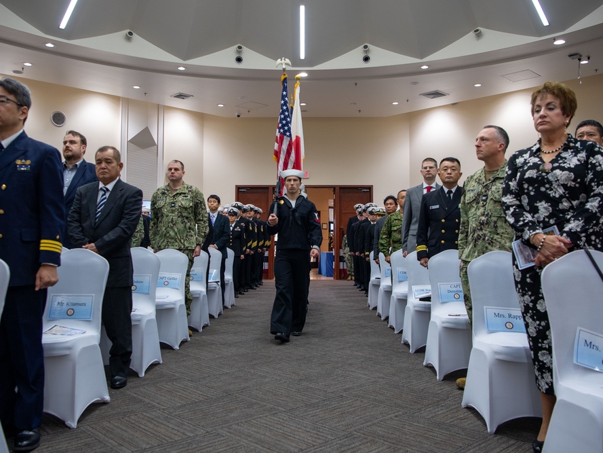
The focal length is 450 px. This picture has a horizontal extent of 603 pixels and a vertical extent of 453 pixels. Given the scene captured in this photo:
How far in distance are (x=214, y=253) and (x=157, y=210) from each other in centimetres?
134

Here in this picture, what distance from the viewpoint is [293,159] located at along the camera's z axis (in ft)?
18.9

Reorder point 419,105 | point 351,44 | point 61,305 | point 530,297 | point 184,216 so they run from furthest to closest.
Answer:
point 419,105 → point 351,44 → point 184,216 → point 61,305 → point 530,297

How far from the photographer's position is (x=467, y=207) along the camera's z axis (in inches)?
125

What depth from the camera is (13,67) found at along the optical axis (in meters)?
8.61

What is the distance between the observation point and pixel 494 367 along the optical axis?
2309 millimetres

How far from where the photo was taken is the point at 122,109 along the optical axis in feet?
36.1

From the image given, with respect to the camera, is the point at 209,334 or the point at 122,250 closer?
the point at 122,250

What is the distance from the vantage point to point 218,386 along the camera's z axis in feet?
9.83

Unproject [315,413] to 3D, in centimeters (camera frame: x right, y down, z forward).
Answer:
(7, 103, 250)

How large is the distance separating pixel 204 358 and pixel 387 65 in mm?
6989

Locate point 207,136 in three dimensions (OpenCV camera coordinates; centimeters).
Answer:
(-267, -257, 1285)

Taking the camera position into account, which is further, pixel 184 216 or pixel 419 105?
pixel 419 105

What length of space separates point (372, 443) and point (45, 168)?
2.05 meters

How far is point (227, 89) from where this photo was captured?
10026mm

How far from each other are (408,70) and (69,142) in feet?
24.1

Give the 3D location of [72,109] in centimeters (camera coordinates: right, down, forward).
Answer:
(-524, -268, 1025)

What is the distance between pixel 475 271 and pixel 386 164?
1058 cm

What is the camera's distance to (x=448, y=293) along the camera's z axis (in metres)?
3.40

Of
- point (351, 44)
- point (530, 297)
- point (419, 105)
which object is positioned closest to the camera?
point (530, 297)

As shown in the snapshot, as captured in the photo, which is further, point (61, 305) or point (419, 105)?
point (419, 105)

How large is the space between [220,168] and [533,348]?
11548 millimetres

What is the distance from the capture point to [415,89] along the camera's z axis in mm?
10085
